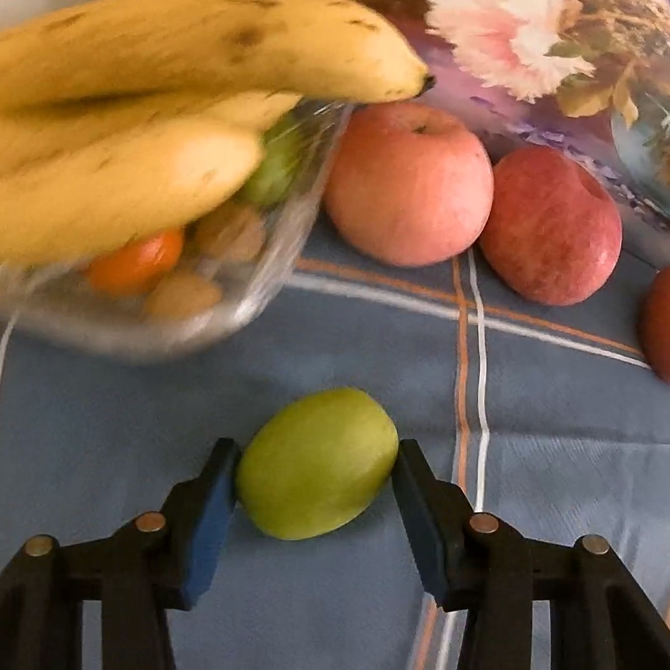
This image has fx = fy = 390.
> Find which of the green fruit at (317,463) and the orange lies farther from the camera.
the orange
> Tell me how wide the green fruit at (317,463) is.
4.7 cm
